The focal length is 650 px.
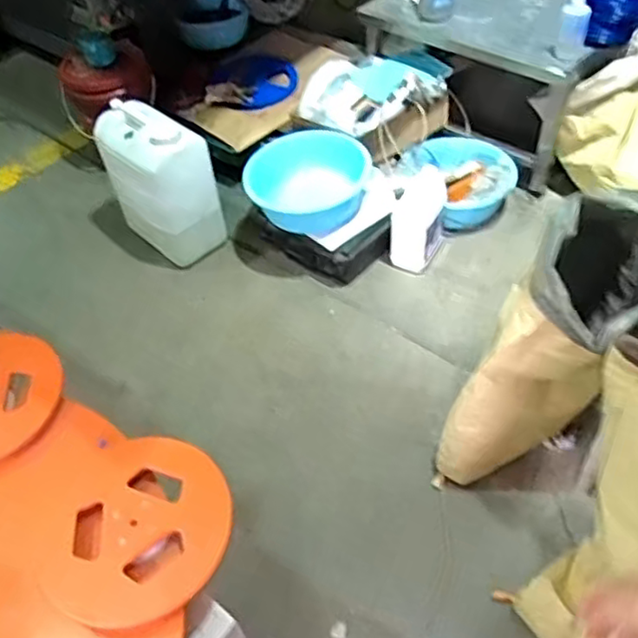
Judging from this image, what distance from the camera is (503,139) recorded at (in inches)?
78.09

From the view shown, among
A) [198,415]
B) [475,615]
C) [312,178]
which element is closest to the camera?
[475,615]

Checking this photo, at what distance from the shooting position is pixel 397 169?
6.148 ft

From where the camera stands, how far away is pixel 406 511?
1423mm

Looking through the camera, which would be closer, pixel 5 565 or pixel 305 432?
pixel 5 565

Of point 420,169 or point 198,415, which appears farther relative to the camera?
point 420,169

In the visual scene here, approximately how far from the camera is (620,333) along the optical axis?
1.04m

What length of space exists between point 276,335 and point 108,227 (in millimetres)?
721

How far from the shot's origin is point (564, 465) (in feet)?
4.66

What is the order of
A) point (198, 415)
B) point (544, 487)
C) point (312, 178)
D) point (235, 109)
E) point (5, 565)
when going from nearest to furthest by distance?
point (5, 565), point (544, 487), point (198, 415), point (312, 178), point (235, 109)

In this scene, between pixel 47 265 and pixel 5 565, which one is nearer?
pixel 5 565

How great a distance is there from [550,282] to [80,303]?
1.32 m

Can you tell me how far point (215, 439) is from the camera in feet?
5.00

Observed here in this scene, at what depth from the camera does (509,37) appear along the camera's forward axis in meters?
1.80

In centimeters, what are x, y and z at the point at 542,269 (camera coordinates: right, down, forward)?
(35.6, -8.0, 104.6)

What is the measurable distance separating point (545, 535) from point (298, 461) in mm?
550

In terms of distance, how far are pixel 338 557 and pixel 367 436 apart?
298 millimetres

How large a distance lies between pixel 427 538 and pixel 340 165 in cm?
99.3

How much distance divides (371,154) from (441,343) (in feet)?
1.85

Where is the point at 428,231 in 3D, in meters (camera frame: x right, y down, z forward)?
(0.307, -0.247, 1.831)

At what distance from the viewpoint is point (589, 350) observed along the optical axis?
109.6 centimetres

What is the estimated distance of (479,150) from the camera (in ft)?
6.42

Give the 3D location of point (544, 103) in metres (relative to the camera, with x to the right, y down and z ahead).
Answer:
(0.624, -0.596, 1.812)
